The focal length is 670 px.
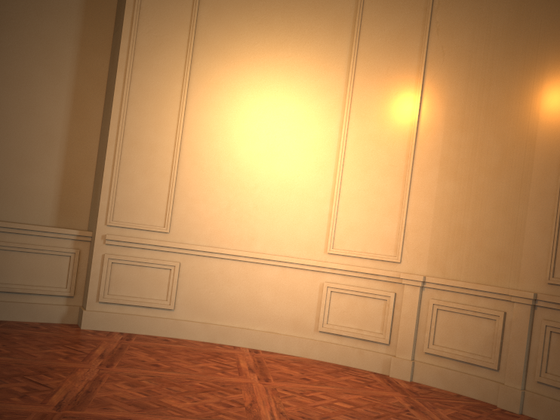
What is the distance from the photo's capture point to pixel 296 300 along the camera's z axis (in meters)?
6.13

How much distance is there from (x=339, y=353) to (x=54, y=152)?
10.9 feet

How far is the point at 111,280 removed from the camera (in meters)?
6.28

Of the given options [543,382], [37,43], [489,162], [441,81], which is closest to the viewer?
[543,382]

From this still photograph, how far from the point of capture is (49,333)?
19.0 feet

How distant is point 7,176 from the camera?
21.2ft

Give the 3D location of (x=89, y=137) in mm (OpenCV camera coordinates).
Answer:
(-1872, -710, 6744)

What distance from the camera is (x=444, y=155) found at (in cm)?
557

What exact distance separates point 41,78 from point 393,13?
11.1ft

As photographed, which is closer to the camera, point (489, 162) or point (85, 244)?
point (489, 162)

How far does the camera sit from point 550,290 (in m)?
4.70

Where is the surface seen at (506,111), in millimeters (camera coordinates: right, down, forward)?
(1789, -780, 5217)

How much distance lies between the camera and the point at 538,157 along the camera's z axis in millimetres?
4938

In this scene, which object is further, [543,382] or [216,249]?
[216,249]

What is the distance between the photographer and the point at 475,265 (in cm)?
526

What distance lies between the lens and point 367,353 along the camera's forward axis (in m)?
5.75

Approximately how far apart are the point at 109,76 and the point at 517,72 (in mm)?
3834

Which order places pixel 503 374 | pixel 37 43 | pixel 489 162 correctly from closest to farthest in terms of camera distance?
pixel 503 374, pixel 489 162, pixel 37 43

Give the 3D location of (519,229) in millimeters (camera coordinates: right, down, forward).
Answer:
(1820, 148, 4988)

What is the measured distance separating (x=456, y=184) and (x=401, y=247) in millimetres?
713

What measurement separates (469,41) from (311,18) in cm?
154

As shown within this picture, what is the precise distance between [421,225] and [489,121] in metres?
1.02

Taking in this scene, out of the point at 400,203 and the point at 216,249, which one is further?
the point at 216,249
